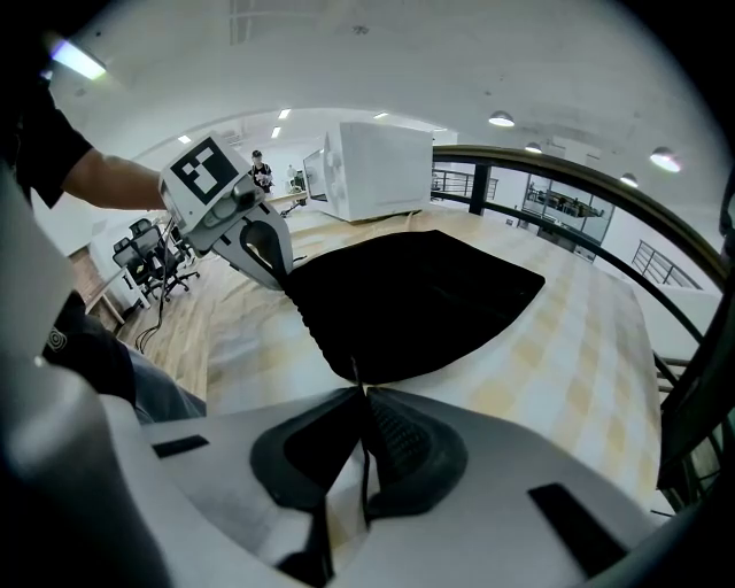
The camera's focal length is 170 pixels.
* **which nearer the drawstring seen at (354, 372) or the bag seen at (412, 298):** drawstring
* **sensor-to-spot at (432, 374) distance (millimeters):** 128
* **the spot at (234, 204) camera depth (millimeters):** 147
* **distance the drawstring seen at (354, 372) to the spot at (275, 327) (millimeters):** 104
